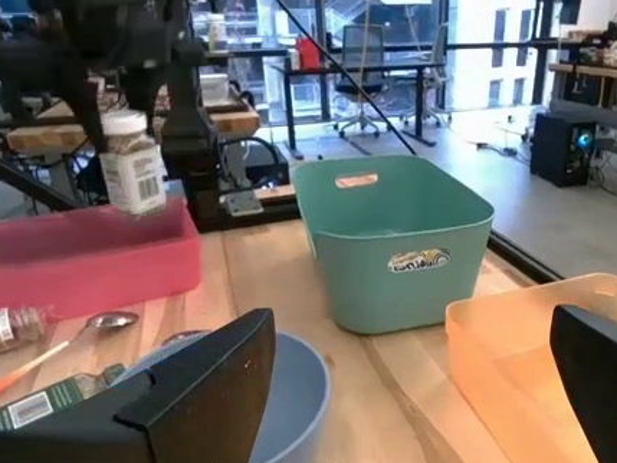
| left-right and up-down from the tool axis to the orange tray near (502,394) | right: 77 mm, down: 156 mm |
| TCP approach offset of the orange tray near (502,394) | 182 mm |
